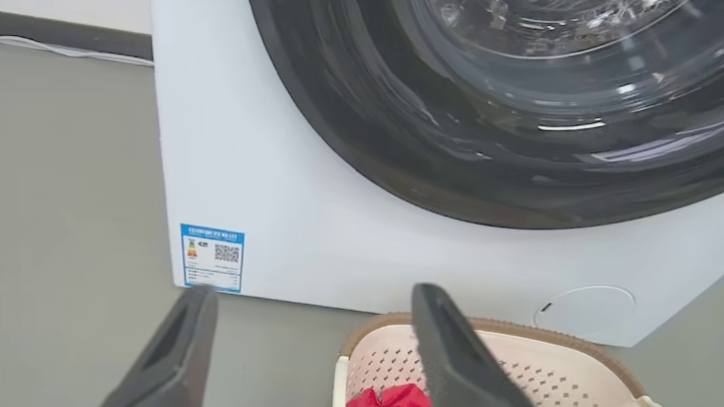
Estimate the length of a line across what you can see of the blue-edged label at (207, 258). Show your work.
True span ≈ 6.8 cm
Endpoints: (182, 256), (242, 261)
Span in pixels = √((242 - 182)² + (261 - 256)²) = 60 px
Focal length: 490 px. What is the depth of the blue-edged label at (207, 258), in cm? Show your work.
Distance from the camera = focal length · true span / span in pixels = 490 · 6.8 / 60 = 55.5 cm
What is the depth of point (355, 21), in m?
0.330
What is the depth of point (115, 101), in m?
0.862
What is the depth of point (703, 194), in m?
0.401
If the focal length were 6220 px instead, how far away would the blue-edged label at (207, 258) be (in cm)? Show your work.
Distance from the camera = focal length · true span / span in pixels = 6220 · 6.8 / 60 = 704.9 cm
